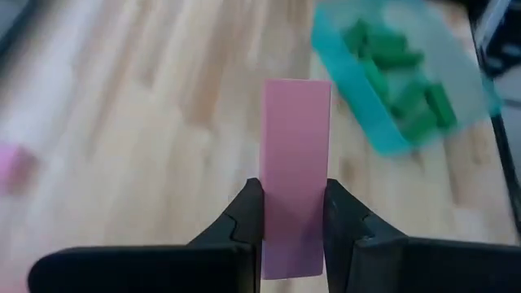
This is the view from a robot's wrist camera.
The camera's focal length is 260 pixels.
[request] Looking at this picture, how long is the pink block at column 295, row 123?
(a) 252 millimeters (b) 74 millimeters (c) 137 millimeters (d) 40 millimeters
[reply] b
[request] Tell me how wide the pink block at column 295, row 123 is. [millimetres] No need to be exact.
[reply] 24 millimeters
[request] Which of the pink block at column 295, row 123 and the green block at column 436, row 98 is at the greater distance from the camera?
(a) the pink block (b) the green block
[reply] b
